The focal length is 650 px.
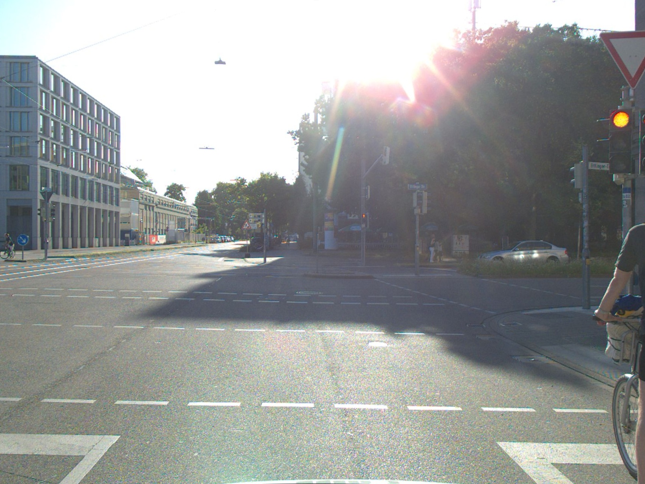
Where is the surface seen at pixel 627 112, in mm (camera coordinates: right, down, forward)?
(3973, -1612, 8530)

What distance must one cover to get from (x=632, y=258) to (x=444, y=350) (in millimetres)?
5960

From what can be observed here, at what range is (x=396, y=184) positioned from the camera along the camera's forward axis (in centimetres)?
4396

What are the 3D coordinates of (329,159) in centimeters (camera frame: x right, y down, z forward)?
(47, -570, 4712)

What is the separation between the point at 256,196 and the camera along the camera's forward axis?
251 ft

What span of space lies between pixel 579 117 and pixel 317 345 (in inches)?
1518

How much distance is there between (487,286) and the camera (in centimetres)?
2096

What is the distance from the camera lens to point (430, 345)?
10091mm

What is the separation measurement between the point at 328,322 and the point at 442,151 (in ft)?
106

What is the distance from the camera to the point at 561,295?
1855 cm

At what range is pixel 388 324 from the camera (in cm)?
1246

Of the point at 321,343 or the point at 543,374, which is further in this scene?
the point at 321,343

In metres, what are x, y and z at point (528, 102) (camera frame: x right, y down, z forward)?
(13.48, -8.70, 42.71)

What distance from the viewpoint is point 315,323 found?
40.1 ft

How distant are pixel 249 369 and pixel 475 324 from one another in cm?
619

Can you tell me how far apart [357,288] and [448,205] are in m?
27.5

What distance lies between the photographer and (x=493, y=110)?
140 ft

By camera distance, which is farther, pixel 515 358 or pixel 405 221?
pixel 405 221

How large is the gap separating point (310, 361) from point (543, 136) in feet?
148

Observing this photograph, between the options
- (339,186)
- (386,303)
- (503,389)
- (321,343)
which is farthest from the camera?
(339,186)

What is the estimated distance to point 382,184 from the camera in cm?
4466

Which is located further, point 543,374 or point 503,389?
point 543,374

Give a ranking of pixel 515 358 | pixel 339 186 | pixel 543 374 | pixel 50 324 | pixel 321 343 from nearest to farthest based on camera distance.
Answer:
pixel 543 374
pixel 515 358
pixel 321 343
pixel 50 324
pixel 339 186
